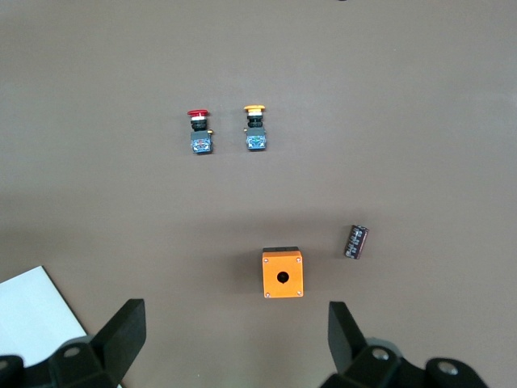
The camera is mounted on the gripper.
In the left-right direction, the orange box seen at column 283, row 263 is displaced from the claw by six centimetres to the right.
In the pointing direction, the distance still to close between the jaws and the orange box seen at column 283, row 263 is thirty-nine centimetres.
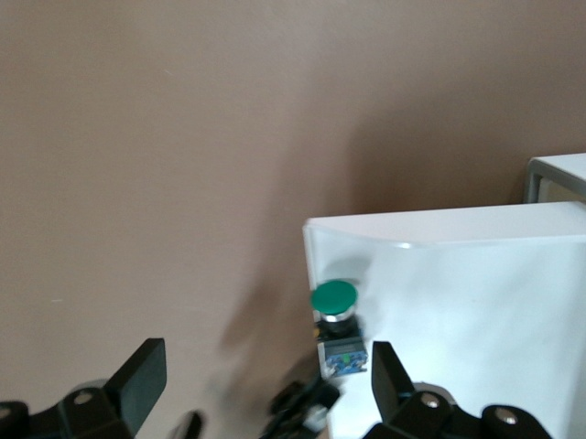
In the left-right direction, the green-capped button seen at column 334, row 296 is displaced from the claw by four centimetres to the right.
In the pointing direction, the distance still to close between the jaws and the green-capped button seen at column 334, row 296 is twelve centimetres.
